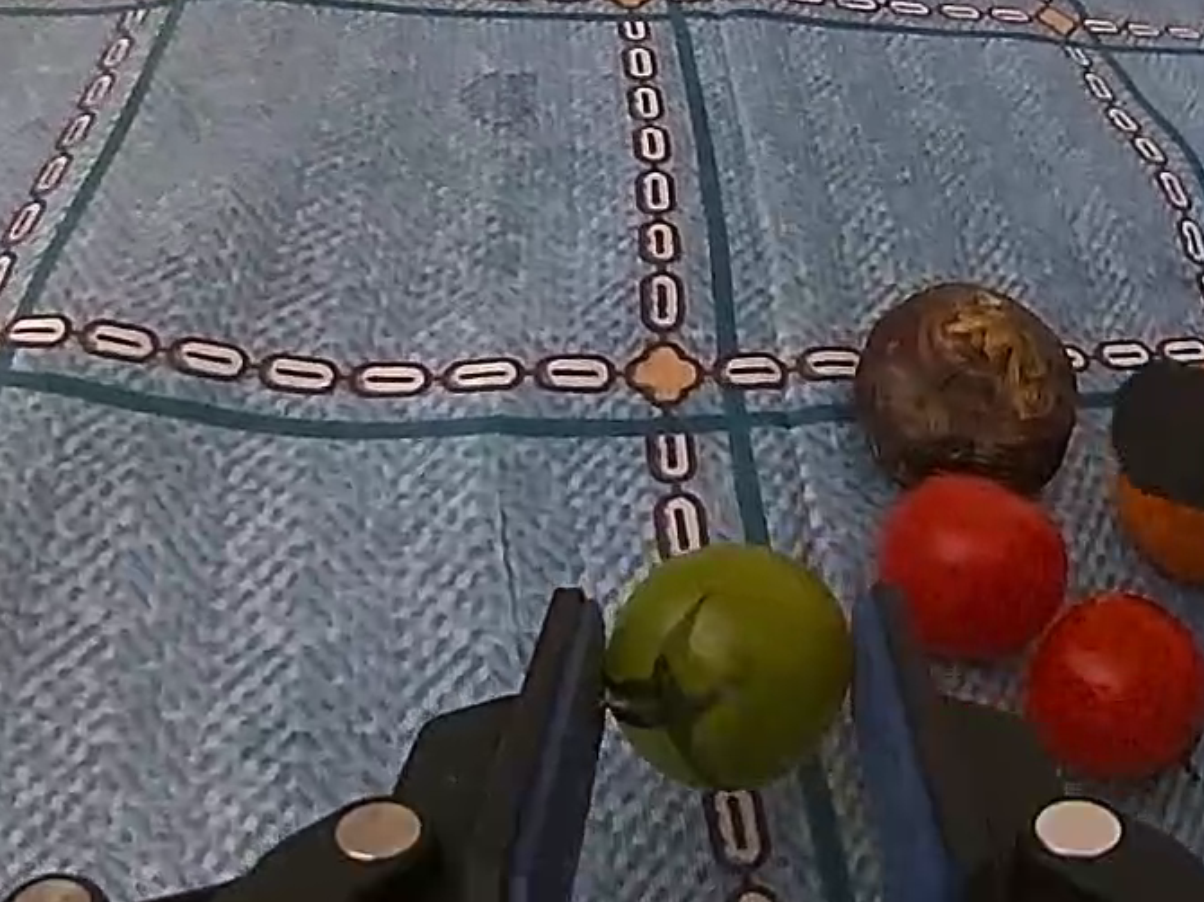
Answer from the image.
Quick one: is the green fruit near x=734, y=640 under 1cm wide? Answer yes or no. no
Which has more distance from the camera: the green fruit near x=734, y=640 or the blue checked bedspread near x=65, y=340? the blue checked bedspread
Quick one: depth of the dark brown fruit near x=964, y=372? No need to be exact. 18cm
